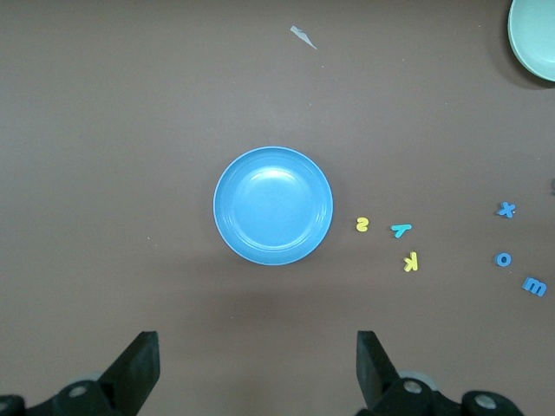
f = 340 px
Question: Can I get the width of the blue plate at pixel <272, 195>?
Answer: 19.6 centimeters

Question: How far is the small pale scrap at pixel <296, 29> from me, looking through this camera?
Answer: 55.6 centimeters

